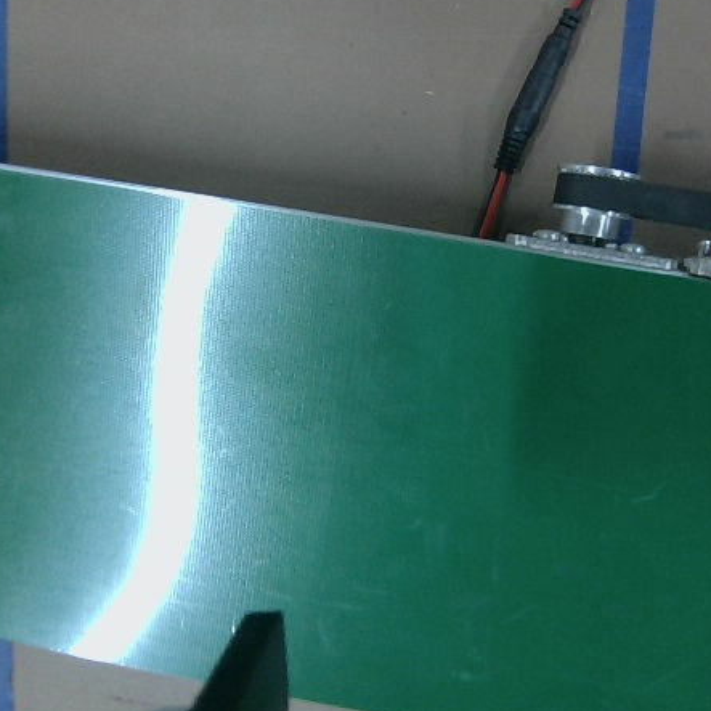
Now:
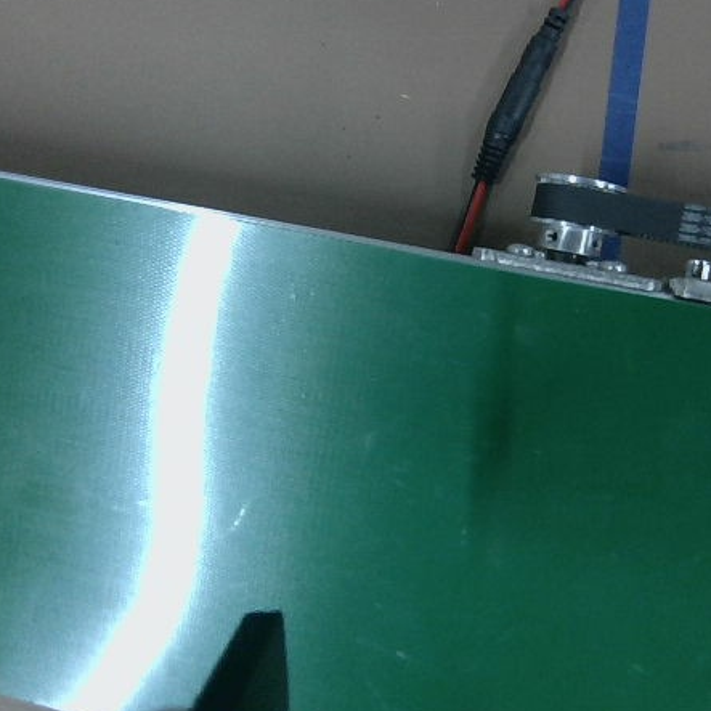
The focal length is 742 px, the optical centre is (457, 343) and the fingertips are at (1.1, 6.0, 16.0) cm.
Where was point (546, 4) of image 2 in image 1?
[559, 4]
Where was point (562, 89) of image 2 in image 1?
[575, 82]
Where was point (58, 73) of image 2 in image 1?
[98, 78]
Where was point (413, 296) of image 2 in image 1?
[446, 278]
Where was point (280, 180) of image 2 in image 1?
[311, 173]
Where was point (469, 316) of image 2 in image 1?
[500, 296]
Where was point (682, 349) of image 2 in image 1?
[697, 320]
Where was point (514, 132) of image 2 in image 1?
[532, 125]
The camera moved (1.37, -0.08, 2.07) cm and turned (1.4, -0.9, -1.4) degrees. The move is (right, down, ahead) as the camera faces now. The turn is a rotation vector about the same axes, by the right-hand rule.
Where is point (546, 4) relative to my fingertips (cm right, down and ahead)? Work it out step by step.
Same point in image 1: (559, 4)
Lens distortion: small
Corrected for the turn = (559, 4) rotated by (-1.4, 0.9, 1.4) degrees = (578, 28)
Parallax in x = 578 - 546 = 32 px
Pixels from centre = 578 - 457 = 121 px
Depth = (focal length * move right - pixels from centre * move ahead) / parallax = (742 * 1.37 - 121 * 2.07) / 32 = (1016.54 - 250.47) / 32 = 766.07 / 32 = 23.9 cm
Right of the camera = (x - centre x) * depth / focal length = (546 - 457) * 23.9 / 742 = 2.9 cm
Down from the camera = (y - centre y) * depth / focal length = (4 - 343) * 23.9 / 742 = -10.9 cm
Offset = (right, down, depth) - fingertips = (2.9, -10.9, 23.9) - (1.1, 6.0, 16.0) = (1.8, -16.9, 7.9) cm
Between the fingers? no
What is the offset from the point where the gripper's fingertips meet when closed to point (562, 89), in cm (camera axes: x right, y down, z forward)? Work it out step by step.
Same point in image 1: (575, 82)
Lens distortion: small
Corrected for the turn = (575, 82) rotated by (-1.4, 0.9, 1.4) degrees = (592, 105)
Parallax in x = 592 - 562 = 30 px
Pixels from centre = 592 - 457 = 135 px
Depth = (focal length * move right - pixels from centre * move ahead) / parallax = (742 * 1.37 - 135 * 2.07) / 30 = (1016.54 - 279.45) / 30 = 737.09 / 30 = 24.6 cm
Right of the camera = (x - centre x) * depth / focal length = (562 - 457) * 24.6 / 742 = 3.5 cm
Down from the camera = (y - centre y) * depth / focal length = (89 - 343) * 24.6 / 742 = -8.4 cm
Offset = (right, down, depth) - fingertips = (3.5, -8.4, 24.6) - (1.1, 6.0, 16.0) = (2.4, -14.4, 8.6) cm
Between the fingers? no
